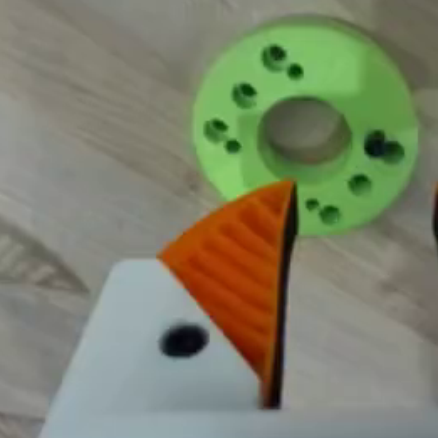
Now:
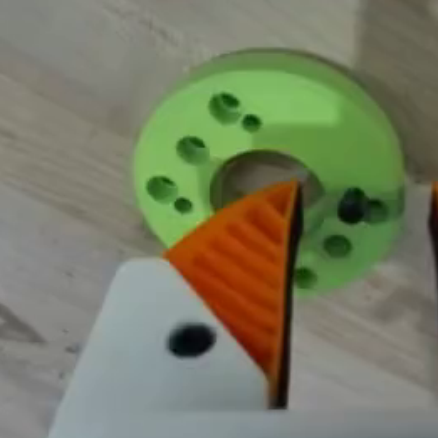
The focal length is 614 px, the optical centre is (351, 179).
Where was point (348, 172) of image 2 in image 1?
[371, 116]
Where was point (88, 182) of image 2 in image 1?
[145, 134]
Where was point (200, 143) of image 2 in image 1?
[248, 93]
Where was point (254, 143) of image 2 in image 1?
[295, 89]
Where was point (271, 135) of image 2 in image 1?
[309, 82]
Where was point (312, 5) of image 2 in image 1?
out of view
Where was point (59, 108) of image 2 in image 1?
[129, 66]
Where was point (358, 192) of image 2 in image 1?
[379, 134]
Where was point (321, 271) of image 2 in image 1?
[344, 207]
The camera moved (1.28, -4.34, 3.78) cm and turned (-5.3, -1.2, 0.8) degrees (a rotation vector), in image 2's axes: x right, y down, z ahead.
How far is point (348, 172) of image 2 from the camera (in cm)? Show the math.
In image 1: (371, 116)
Lens distortion: small
With the camera's turn undone = (371, 116) rotated by (5.3, 1.2, -0.8) degrees = (383, 57)
Disparity in y = 57 - 172 = -115 px
Pixels from centre = 57 - 179 = -122 px
Depth = (focal length × move down - pixels from centre × move ahead) / disparity = (614 × (-4.34) - (-122) × 3.78) / (-115) = (-2664.76 - (-461.16)) / (-115) = -2203.6 / (-115) = 19.2 cm
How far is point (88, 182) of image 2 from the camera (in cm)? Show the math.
In image 1: (145, 134)
Lens distortion: small
With the camera's turn undone = (145, 134) rotated by (5.3, 1.2, -0.8) degrees = (156, 80)
Disparity in y = 80 - 182 = -102 px
Pixels from centre = 80 - 179 = -99 px
Depth = (focal length × move down - pixels from centre × move ahead) / disparity = (614 × (-4.34) - (-99) × 3.78) / (-102) = (-2664.76 - (-374.22)) / (-102) = -2290.54 / (-102) = 22.5 cm
